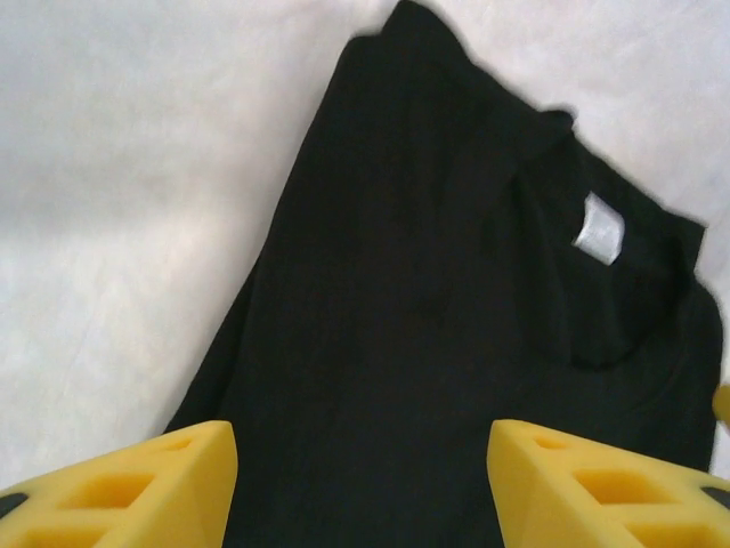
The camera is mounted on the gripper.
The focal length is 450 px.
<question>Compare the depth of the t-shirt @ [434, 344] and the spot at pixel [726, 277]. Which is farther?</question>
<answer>The spot at pixel [726, 277]</answer>
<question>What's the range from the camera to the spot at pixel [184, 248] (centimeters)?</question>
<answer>18 centimeters</answer>
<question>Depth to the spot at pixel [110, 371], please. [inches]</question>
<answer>7 inches</answer>
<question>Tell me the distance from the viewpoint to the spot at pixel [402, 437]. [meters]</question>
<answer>0.20 meters</answer>
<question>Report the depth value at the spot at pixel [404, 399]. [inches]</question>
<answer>8 inches</answer>
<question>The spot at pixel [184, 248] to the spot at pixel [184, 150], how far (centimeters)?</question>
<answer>4 centimeters</answer>
